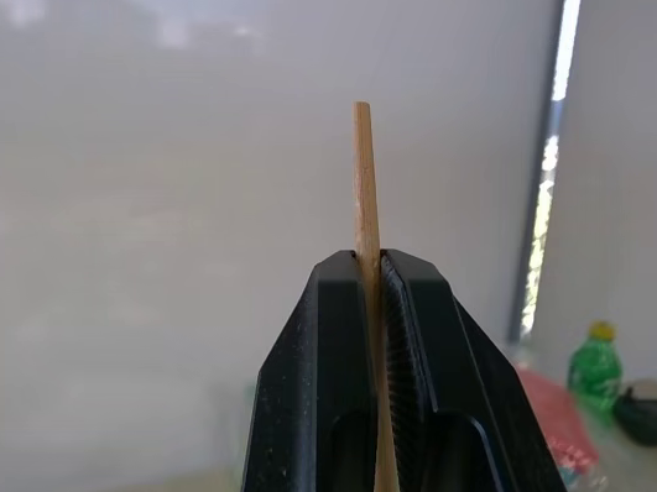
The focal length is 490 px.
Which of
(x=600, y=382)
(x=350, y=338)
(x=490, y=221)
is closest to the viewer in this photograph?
(x=350, y=338)

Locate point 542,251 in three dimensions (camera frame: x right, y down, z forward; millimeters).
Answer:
(424, 11, 972)

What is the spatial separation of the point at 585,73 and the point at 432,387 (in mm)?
992

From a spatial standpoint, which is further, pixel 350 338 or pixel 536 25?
pixel 536 25

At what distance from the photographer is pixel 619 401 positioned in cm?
67.8

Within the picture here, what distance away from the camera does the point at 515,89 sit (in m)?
0.827

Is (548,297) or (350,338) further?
(548,297)

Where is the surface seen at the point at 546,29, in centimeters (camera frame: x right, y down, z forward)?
(37.7, -37.7, 83.2)

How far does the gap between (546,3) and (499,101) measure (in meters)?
0.193

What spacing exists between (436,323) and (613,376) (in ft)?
2.185

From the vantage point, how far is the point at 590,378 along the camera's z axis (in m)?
0.621

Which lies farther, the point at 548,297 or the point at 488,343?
the point at 548,297

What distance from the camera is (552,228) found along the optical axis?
96.8 centimetres

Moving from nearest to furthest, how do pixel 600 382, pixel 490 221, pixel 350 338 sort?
pixel 350 338
pixel 600 382
pixel 490 221

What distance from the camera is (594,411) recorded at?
2.055 ft

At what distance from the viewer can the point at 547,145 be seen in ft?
2.921

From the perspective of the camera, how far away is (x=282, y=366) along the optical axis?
2.71 inches

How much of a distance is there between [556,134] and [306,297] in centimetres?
96.0

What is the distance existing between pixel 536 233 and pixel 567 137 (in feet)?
0.620

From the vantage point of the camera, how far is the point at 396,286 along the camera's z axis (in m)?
0.080

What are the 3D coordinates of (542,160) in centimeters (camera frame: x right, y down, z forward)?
(39.3, -15.9, 89.5)

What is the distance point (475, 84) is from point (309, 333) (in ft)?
2.647

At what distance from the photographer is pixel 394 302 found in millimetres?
81
